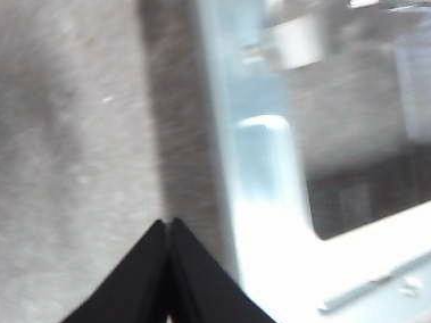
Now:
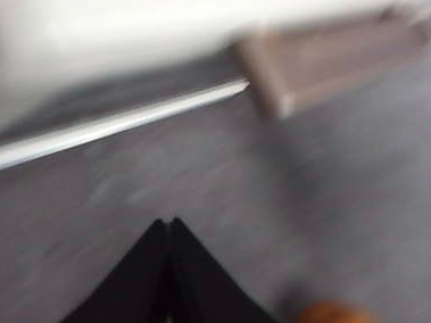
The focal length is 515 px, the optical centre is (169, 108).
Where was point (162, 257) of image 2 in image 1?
on the gripper
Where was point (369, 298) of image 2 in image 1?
out of view
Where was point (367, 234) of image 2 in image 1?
out of view
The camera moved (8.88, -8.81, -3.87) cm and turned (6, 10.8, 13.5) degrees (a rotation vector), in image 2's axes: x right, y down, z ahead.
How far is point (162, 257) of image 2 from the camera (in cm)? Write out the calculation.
Match in image 1: it moves with the camera, so can't triangulate
Depth ≈ 10.3 cm
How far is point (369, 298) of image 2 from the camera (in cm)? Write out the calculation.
Match in image 1: out of view, so can't triangulate
Depth ≈ 49.9 cm
